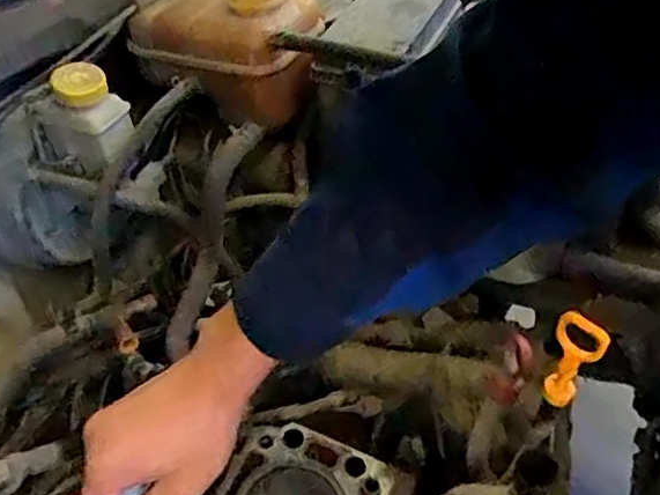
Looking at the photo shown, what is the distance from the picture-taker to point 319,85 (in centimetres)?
66.5

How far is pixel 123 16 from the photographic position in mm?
675

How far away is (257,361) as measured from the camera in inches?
16.45

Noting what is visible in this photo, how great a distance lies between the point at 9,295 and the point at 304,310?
1.573 ft

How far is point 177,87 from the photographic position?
669mm

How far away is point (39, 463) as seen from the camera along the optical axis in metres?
0.65

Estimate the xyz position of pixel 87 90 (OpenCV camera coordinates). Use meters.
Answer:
(-0.236, -0.152, 0.615)

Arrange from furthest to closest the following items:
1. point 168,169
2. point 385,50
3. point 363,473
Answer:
point 168,169 > point 385,50 > point 363,473

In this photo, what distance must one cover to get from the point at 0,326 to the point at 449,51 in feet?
2.00

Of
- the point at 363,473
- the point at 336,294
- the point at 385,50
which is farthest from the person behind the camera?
the point at 385,50

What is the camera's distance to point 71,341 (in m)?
0.62

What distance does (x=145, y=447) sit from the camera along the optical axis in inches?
15.66

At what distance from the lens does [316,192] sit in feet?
1.38

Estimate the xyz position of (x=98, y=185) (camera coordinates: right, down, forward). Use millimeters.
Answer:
(-240, -64, 664)

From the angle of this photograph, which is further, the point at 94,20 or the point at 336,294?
the point at 94,20

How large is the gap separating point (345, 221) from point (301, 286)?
0.167 ft

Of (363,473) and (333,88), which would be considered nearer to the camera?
(363,473)

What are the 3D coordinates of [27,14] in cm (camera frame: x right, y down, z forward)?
(-30.1, -23.1, 62.3)

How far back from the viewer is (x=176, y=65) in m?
0.67

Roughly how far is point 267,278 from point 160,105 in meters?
0.32

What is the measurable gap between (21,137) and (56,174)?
0.09 meters

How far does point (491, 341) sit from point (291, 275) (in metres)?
0.39
